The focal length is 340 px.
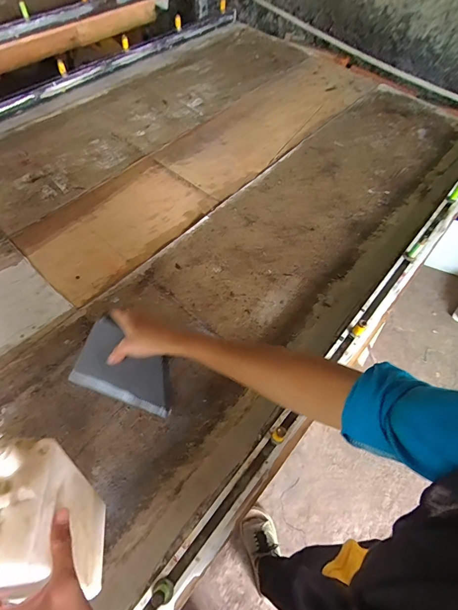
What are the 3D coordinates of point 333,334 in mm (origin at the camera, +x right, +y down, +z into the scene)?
(177, 50, 578)

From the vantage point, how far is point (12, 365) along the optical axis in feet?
1.693

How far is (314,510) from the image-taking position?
3.776ft

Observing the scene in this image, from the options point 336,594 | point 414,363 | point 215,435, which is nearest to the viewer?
point 336,594

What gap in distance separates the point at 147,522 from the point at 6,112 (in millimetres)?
936

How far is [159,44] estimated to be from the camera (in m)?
1.029

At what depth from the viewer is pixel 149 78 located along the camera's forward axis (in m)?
0.960

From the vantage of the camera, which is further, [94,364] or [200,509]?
[94,364]

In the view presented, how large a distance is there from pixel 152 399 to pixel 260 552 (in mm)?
835

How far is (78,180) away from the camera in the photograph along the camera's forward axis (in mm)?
732

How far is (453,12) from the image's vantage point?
157.0 centimetres

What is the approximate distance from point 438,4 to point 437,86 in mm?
345

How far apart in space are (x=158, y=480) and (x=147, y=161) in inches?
25.64

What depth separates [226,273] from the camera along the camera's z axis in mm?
627

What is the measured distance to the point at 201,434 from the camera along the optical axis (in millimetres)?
484

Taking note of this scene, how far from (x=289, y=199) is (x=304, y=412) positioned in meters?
0.507

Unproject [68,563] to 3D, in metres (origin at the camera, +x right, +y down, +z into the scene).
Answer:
(-0.127, 0.205, 0.270)

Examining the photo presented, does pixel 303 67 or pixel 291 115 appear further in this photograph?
pixel 303 67

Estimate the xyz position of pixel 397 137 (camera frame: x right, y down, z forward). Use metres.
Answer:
(0.445, -0.444, 0.901)

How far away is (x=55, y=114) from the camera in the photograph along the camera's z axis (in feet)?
2.782

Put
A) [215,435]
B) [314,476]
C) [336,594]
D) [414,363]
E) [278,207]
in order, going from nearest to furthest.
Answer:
[336,594] → [215,435] → [278,207] → [314,476] → [414,363]

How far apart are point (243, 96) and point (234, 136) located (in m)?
0.191

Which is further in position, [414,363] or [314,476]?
[414,363]
